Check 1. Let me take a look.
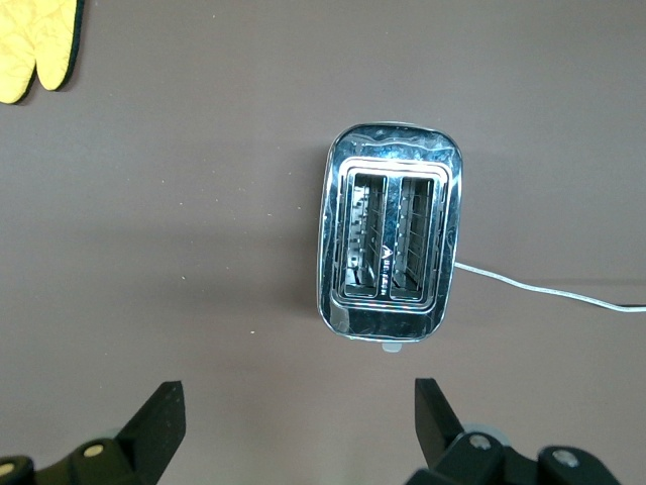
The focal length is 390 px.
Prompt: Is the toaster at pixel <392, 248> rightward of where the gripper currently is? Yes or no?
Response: Yes

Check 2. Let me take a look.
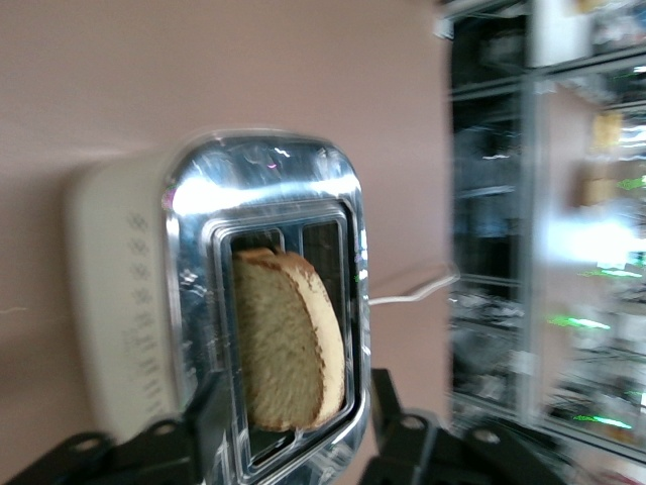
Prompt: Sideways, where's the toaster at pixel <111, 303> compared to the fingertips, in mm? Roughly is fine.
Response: 128 to the left

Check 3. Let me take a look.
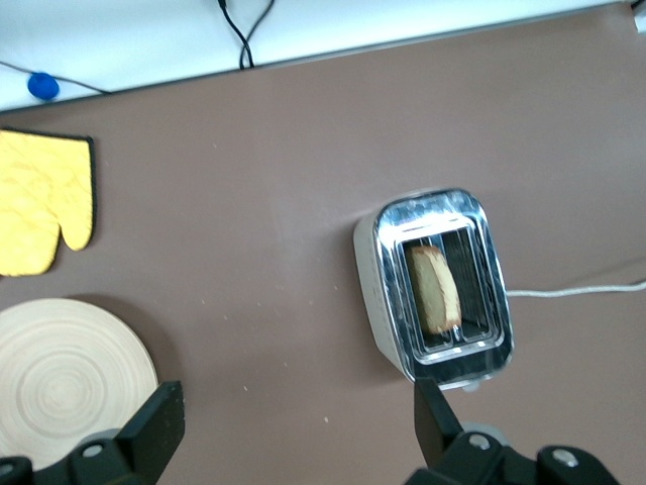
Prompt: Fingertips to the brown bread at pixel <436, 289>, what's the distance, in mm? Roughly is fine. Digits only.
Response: 322

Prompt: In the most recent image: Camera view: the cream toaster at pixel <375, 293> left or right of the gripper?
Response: right

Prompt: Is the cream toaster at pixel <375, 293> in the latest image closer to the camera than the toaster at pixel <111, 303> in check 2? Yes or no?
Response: No

